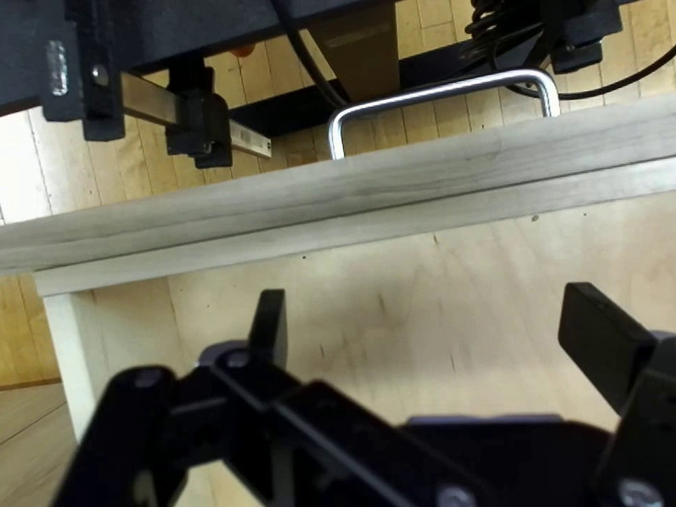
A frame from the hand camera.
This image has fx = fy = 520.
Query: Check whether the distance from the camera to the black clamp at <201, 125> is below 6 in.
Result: Nope.
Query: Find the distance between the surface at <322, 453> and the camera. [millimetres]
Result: 84 mm.
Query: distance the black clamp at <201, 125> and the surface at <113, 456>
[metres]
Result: 0.200 m.
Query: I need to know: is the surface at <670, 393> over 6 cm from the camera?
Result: Yep.
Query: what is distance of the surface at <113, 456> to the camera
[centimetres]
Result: 8.6 cm.
